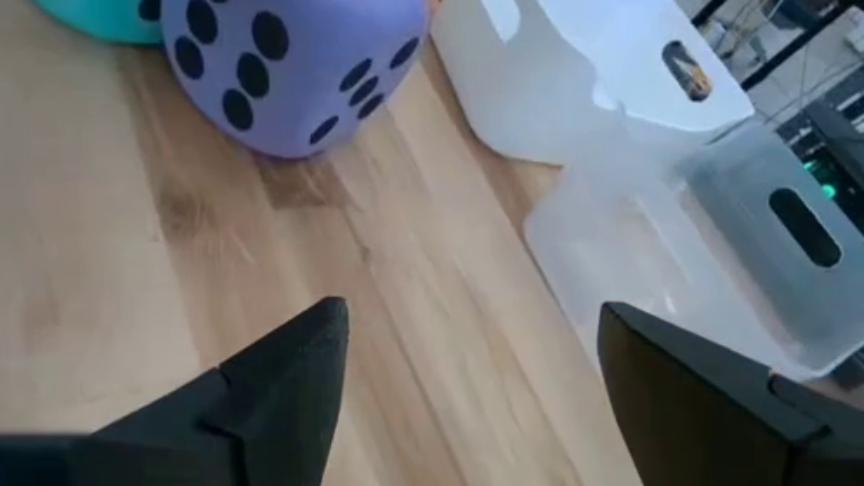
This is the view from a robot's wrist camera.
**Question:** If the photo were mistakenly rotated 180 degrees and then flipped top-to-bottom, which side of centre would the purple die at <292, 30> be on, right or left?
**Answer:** right

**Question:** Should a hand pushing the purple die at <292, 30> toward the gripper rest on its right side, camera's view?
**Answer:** no

